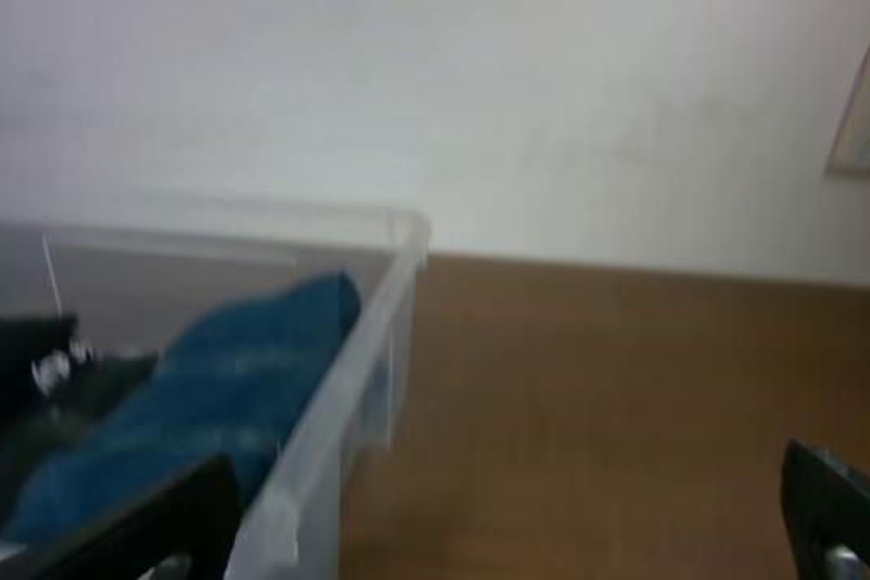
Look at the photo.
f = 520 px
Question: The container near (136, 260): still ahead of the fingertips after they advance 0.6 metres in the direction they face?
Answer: No.

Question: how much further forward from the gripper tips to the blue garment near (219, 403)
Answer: 14.6 centimetres.

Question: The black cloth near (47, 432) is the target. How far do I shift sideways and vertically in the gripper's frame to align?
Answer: 24.1 centimetres to the left and 11.7 centimetres down.

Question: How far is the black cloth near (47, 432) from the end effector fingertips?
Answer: 30.7 centimetres.

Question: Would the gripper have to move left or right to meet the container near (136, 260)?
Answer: Left.

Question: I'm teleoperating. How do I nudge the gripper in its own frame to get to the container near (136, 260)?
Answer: 26.2 centimetres to the left, 6.9 centimetres down and 28.3 centimetres forward.

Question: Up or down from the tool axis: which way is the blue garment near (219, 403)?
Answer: Down.

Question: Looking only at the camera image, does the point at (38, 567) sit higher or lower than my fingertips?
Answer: Lower.

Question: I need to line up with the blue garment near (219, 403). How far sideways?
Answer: 13.9 centimetres to the left.

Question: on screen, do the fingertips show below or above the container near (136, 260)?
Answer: Below.

